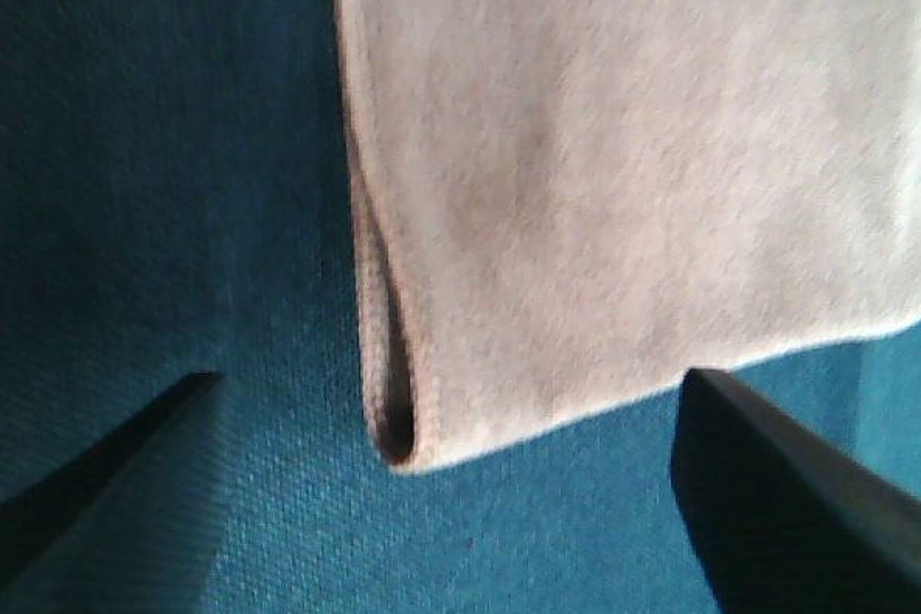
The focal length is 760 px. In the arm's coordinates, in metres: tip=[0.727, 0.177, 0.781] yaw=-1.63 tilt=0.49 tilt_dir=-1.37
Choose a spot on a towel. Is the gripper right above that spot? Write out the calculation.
Towel: pixel (651, 114)
Spot straight below the gripper: (357, 334)
Gap right in the image ≈ 0.074 m
Gap up in the image ≈ 0.042 m
Image right, in the arm's axes = (cos(yaw), sin(yaw)) = (cos(-1.63), sin(-1.63)) = (-0.059, -0.998)
Image up, in the arm's axes = (-sin(yaw), cos(yaw)) = (0.998, -0.059)
Move = gap right × image right + gap up × image up = 0.074 × (-0.059, -0.998) + 0.042 × (0.998, -0.059) = (0.038, -0.076) m
Goal = tip + move = (0.727, 0.177) + (0.038, -0.076) = (0.765, 0.101) m
Distance to move = √(0.038² + (-0.076)²) = 0.085 m
Lined up (within 0.02 m)? 0.085 ≥ 0.02, so no
